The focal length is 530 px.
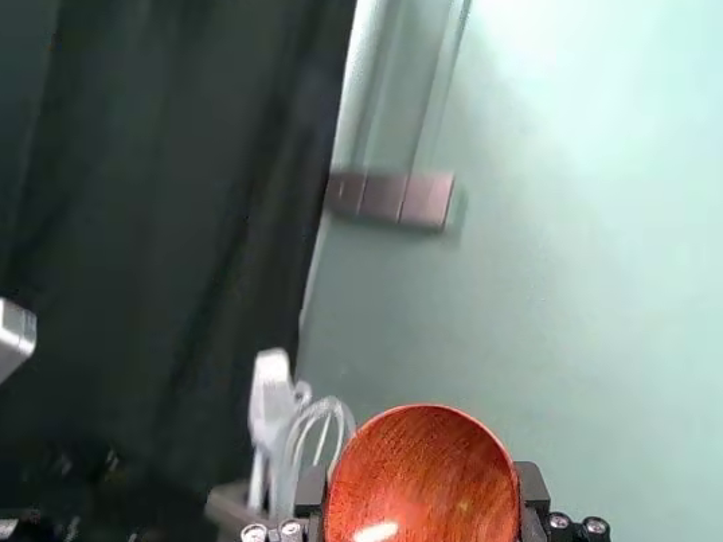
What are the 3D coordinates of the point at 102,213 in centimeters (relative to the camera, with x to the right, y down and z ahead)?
(-38.1, -8.5, 79.6)

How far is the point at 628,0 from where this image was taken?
80.5 cm

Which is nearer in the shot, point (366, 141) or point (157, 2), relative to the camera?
point (157, 2)

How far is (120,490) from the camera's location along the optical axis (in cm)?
44.4

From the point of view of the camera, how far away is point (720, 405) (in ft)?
2.193

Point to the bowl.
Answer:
(421,502)

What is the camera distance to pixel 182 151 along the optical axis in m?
0.861

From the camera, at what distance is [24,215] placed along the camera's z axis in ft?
2.372

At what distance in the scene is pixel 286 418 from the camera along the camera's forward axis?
36.4 cm

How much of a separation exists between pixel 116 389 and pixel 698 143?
957mm

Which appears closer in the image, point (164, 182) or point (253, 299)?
point (164, 182)

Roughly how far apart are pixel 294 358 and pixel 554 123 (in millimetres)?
629

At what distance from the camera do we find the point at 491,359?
2.762ft

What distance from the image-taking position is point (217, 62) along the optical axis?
34.34 inches

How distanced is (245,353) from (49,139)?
468 millimetres

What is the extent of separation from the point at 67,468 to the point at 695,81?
0.891m

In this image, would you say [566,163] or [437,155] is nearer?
[566,163]

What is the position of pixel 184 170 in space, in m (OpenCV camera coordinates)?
(-0.284, -0.162, 0.870)
